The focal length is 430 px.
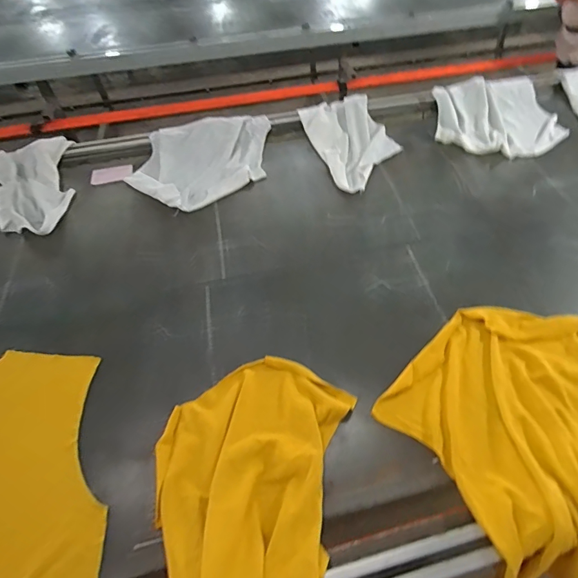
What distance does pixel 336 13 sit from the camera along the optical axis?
2040 millimetres

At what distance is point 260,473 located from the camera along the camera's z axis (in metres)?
0.748

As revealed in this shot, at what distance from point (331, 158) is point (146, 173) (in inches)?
21.11

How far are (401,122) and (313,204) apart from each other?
19.44 inches

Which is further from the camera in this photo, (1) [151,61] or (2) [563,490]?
(1) [151,61]

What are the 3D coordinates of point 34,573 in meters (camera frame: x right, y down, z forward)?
(-0.376, 0.424, 0.716)

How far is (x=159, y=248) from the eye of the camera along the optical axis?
1.102 meters

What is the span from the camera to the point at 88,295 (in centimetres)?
102.1

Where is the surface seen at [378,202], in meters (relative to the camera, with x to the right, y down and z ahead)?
(0.246, -0.238, 1.128)

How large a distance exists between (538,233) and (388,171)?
0.442 metres

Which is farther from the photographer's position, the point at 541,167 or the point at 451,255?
the point at 541,167

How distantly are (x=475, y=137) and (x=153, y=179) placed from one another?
3.183 feet

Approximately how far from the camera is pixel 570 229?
100.0 cm

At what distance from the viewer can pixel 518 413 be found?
739mm

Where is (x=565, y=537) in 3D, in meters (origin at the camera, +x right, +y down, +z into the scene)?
(0.404, 0.360, 0.602)

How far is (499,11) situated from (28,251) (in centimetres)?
219.6

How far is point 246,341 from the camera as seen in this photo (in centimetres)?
91.2

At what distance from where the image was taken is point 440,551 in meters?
0.644

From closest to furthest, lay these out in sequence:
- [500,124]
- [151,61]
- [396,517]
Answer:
[396,517] → [500,124] → [151,61]

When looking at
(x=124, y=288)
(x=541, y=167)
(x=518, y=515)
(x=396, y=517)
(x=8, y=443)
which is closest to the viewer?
(x=518, y=515)

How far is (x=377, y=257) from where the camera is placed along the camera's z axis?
3.361 ft

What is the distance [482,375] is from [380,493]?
0.292 metres

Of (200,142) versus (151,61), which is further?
(151,61)
